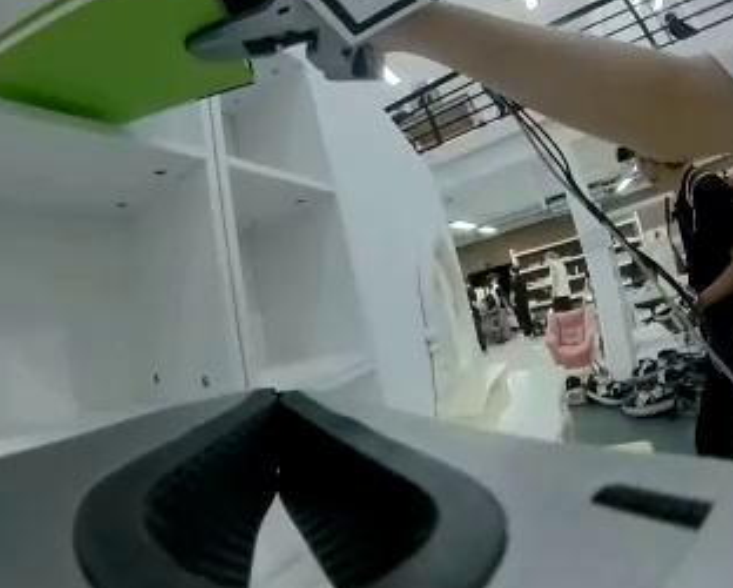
distance pixel x=332, y=210 and pixel x=499, y=142
Give it in millimeters.
My estimate is 3526 millimeters.
distance pixel x=358, y=144 and pixel x=69, y=457
Give it in millimeters.
My estimate is 1453 millimeters.
distance pixel x=398, y=196 and pixel x=292, y=396
Give it in millimeters.
My estimate is 1567 millimeters.
How far back from the lens is pixel x=69, y=457 (millimeters)?
The camera is 59 millimeters from pixel x=69, y=457.
What's nearer the camera in this picture, pixel x=499, y=142 or pixel x=398, y=196?
Going with pixel x=398, y=196.
Which one's nearer, pixel x=332, y=210 or pixel x=358, y=144?
pixel x=332, y=210
